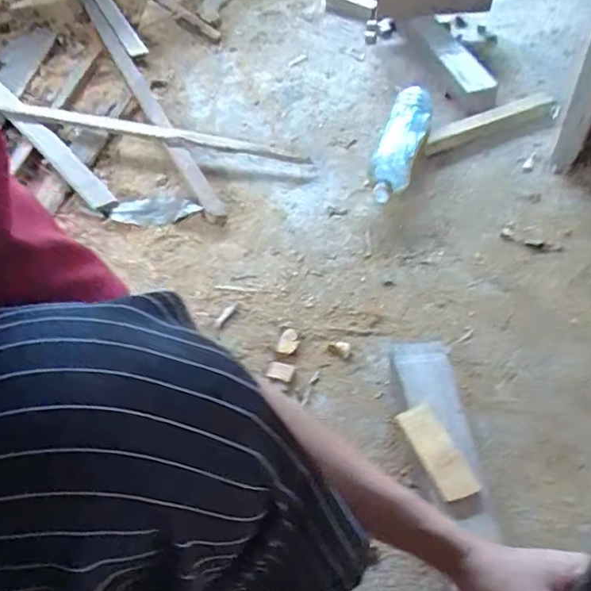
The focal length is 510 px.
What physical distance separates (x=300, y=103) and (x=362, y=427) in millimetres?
833

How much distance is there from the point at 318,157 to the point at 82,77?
29.10 inches

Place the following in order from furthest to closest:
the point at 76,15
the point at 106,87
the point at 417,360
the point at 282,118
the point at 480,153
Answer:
the point at 76,15 > the point at 106,87 > the point at 282,118 > the point at 480,153 > the point at 417,360

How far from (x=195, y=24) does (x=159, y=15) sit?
0.162 m

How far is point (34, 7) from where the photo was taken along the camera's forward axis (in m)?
1.696

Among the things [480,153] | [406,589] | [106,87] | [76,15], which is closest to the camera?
[406,589]

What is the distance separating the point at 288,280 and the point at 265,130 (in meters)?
0.437

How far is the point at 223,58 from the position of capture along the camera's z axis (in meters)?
1.438

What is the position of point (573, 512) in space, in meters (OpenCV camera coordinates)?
(0.323, 0.251, 0.534)

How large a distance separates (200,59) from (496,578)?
1.480 meters

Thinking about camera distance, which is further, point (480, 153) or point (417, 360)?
point (480, 153)

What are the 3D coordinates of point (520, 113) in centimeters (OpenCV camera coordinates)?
(45.7, -36.0, 103.2)

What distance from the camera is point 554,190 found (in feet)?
2.985

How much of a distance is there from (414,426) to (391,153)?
1.778ft

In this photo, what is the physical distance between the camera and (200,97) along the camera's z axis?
4.287 ft

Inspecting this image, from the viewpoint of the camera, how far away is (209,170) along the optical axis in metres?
1.099

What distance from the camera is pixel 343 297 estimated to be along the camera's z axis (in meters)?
0.806

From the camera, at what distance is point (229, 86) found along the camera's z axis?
4.265 ft

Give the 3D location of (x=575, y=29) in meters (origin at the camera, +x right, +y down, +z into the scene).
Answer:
(0.726, -0.676, 1.329)

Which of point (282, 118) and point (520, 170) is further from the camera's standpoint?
point (282, 118)

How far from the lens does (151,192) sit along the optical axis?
105.1 centimetres

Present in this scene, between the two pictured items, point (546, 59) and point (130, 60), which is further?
point (130, 60)

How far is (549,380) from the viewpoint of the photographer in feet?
2.118
